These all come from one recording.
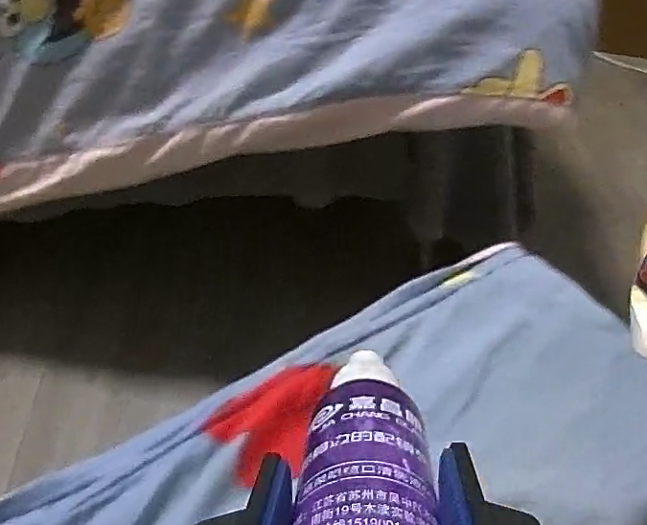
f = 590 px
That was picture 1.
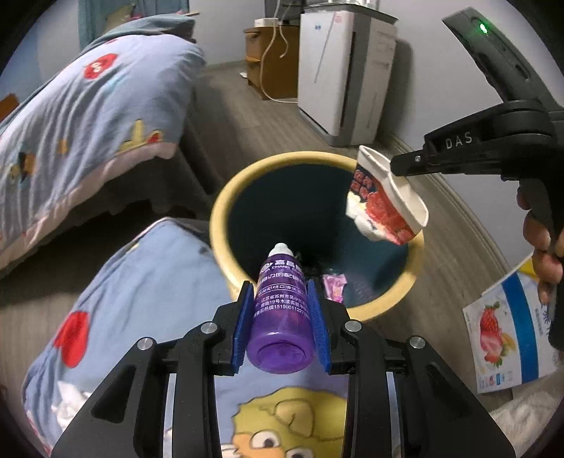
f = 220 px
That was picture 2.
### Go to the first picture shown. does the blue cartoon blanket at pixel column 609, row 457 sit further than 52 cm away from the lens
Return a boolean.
false

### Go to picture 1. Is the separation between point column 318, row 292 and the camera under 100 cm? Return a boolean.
true

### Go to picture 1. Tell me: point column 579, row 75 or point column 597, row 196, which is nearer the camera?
point column 579, row 75

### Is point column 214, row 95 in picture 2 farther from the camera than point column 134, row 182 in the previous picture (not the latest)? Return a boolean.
true

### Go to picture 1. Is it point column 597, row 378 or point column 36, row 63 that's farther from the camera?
point column 36, row 63

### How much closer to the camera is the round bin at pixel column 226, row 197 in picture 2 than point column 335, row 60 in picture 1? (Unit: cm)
19

